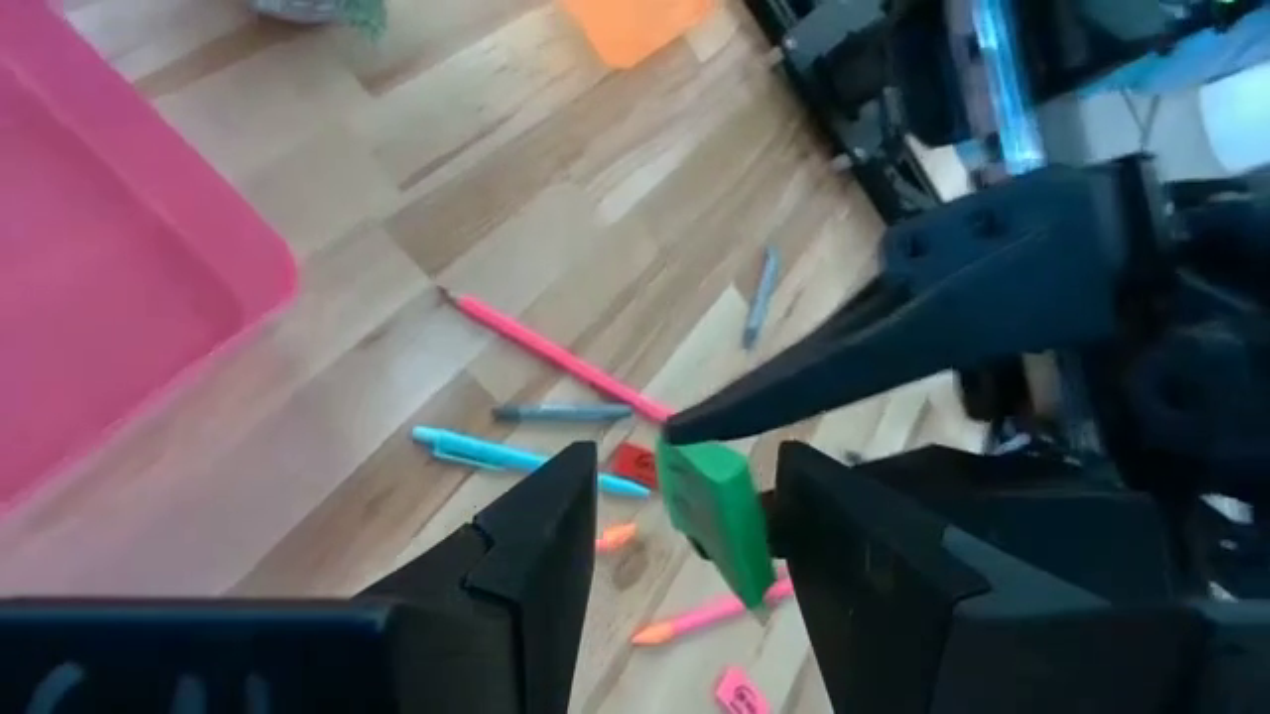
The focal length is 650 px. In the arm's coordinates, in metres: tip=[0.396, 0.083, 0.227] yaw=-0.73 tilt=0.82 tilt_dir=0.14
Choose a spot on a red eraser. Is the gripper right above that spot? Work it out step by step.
Red eraser: pixel (632, 467)
Spot straight below the gripper: (371, 506)
Error right in the picture ≈ 0.147 m
Error up in the picture ≈ 0.026 m
Picture right, in the arm's axes = (cos(yaw), sin(yaw)) = (cos(-0.73), sin(-0.73)) = (0.745, -0.667)
Picture up, in the arm's axes = (-sin(yaw), cos(yaw)) = (0.667, 0.745)
Move = error right × picture right + error up × picture up = 0.147 × (0.745, -0.667) + 0.026 × (0.667, 0.745) = (0.127, -0.079) m
Target = tip + move = (0.396, 0.083) + (0.127, -0.079) = (0.523, 0.004) m
Distance to move = √(0.127² + (-0.079)²) = 0.150 m
Lined up (within 0.02 m)? 0.150 ≥ 0.02, so no
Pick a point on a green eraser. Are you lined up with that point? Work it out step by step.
Green eraser: pixel (703, 469)
Spot straight below the gripper: (371, 506)
Error right in the picture ≈ 0.003 m
Error up in the picture ≈ 0.001 m
Picture right, in the arm's axes = (cos(yaw), sin(yaw)) = (cos(-0.73), sin(-0.73)) = (0.745, -0.667)
Picture up, in the arm's axes = (-sin(yaw), cos(yaw)) = (0.667, 0.745)
Move = error right × picture right + error up × picture up = 0.003 × (0.745, -0.667) + 0.001 × (0.667, 0.745) = (0.003, -0.001) m
Target = tip + move = (0.396, 0.083) + (0.003, -0.001) = (0.399, 0.082) m
Distance to move = √(0.003² + (-0.001)²) = 0.003 m
Lined up (within 0.02 m)? 0.003 < 0.02, so yes
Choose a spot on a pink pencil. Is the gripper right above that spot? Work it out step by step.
Pink pencil: pixel (479, 310)
Spot straight below the gripper: (371, 506)
Error right in the picture ≈ 0.045 m
Error up in the picture ≈ 0.106 m
Picture right, in the arm's axes = (cos(yaw), sin(yaw)) = (cos(-0.73), sin(-0.73)) = (0.745, -0.667)
Picture up, in the arm's axes = (-sin(yaw), cos(yaw)) = (0.667, 0.745)
Move = error right × picture right + error up × picture up = 0.045 × (0.745, -0.667) + 0.106 × (0.667, 0.745) = (0.104, 0.049) m
Target = tip + move = (0.396, 0.083) + (0.104, 0.049) = (0.500, 0.132) m
Distance to move = √(0.104² + 0.049²) = 0.115 m
Lined up (within 0.02 m)? 0.115 ≥ 0.02, so no
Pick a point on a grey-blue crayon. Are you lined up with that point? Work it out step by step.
Grey-blue crayon: pixel (764, 290)
Spot straight below the gripper: (371, 506)
Error right in the picture ≈ 0.265 m
Error up in the picture ≈ 0.162 m
Picture right, in the arm's axes = (cos(yaw), sin(yaw)) = (cos(-0.73), sin(-0.73)) = (0.745, -0.667)
Picture up, in the arm's axes = (-sin(yaw), cos(yaw)) = (0.667, 0.745)
Move = error right × picture right + error up × picture up = 0.265 × (0.745, -0.667) + 0.162 × (0.667, 0.745) = (0.305, -0.056) m
Target = tip + move = (0.396, 0.083) + (0.305, -0.056) = (0.701, 0.027) m
Distance to move = √(0.305² + (-0.056)²) = 0.310 m
Lined up (within 0.02 m)? 0.310 ≥ 0.02, so no
